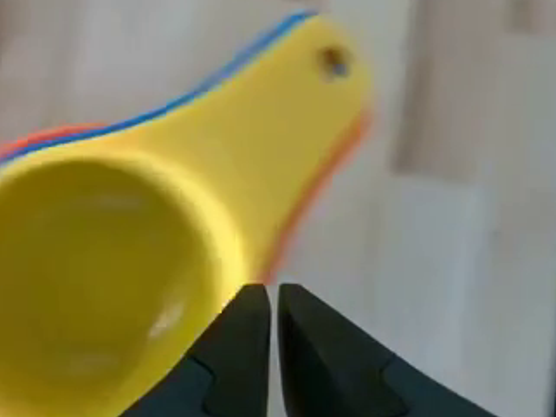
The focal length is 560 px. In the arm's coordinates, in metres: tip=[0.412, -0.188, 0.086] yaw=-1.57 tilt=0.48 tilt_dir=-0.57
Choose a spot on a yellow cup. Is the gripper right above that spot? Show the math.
Yellow cup: pixel (127, 218)
Where the gripper would land: (205, 289)
Error right in the picture ≈ -0.023 m
Error up in the picture ≈ 0.020 m
Picture right, in the arm's axes = (cos(yaw), sin(yaw)) = (cos(-1.57), sin(-1.57)) = (0.001, -1.000)
Picture up, in the arm's axes = (-sin(yaw), cos(yaw)) = (1.000, 0.001)
Move = error right × picture right + error up × picture up = -0.023 × (0.001, -1.000) + 0.020 × (1.000, 0.001) = (0.020, 0.023) m
Target = tip + move = (0.412, -0.188) + (0.020, 0.023) = (0.432, -0.165) m
Length of the move = √(0.020² + 0.023²) = 0.030 m
Lined up (within 0.02 m)? 0.030 ≥ 0.02, so no
